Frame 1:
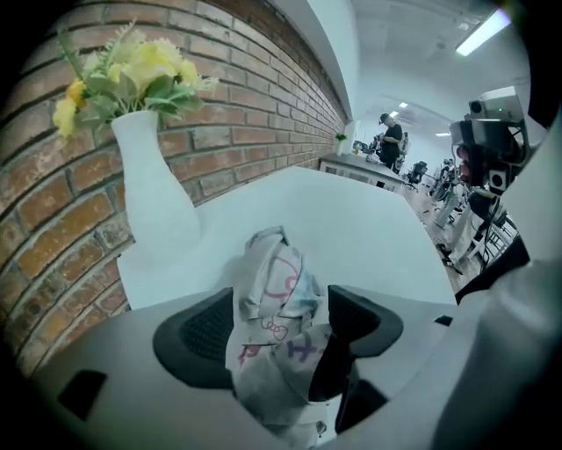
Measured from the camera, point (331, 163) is 110.0 centimetres away.
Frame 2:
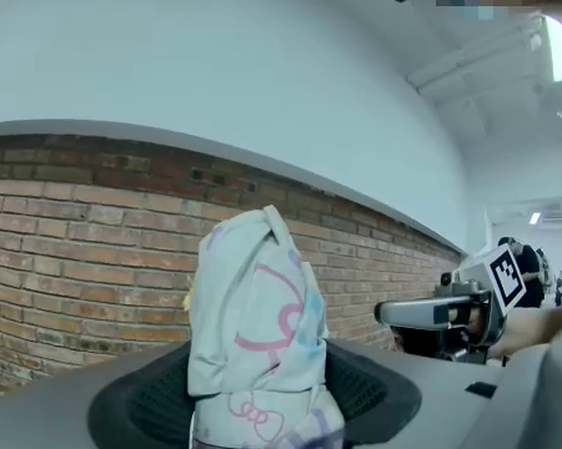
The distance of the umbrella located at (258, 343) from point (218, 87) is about 64.7 centimetres.
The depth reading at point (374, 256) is 97.4 centimetres.
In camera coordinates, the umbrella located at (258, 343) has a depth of 6.3 centimetres.
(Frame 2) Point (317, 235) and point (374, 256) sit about 41.4 centimetres from each other.
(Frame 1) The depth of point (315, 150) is 97.7 centimetres.
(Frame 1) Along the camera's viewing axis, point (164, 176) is 13.1 centimetres out.
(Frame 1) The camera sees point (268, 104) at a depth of 37.4 centimetres.
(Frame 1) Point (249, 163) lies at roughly 41.0 centimetres from the camera.
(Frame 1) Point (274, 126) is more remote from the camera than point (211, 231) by 21.2 centimetres.
